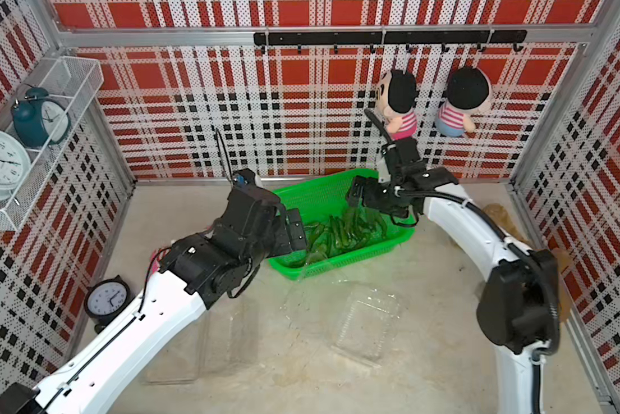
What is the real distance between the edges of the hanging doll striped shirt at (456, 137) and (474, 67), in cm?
16.4
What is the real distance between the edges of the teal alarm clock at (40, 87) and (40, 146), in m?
0.111
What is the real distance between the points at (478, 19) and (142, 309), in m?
0.902
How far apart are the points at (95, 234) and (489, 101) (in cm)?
104.9
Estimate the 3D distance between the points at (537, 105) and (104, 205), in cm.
121.1
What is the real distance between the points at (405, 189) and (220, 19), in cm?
56.4
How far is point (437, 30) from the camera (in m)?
0.922
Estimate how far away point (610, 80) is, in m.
0.904
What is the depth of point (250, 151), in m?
1.231
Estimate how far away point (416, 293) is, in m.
0.994
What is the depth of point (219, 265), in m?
0.489
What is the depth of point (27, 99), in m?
0.718
